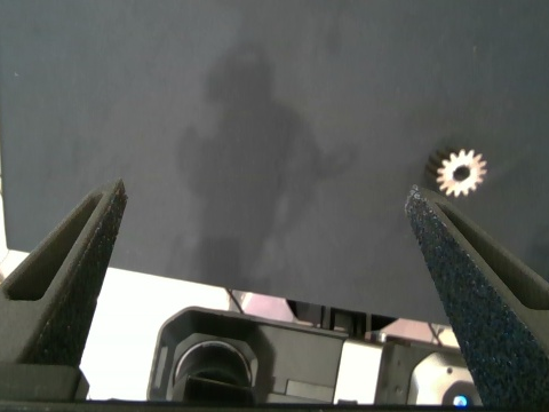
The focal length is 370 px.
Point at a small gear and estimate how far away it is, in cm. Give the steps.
Position in the image: (460, 173)
Edges: (435, 177), (485, 168)
Span in the image = √((485 − 435)² + (177 − 168)²) = 51 px
Physical span ≈ 4.4 cm
Distance = focal length × physical span / span in the image = 370 × 4.4 / 51 = 31.9 cm
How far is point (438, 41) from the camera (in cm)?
30.9
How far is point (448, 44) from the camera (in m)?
0.31
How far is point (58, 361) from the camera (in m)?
0.08
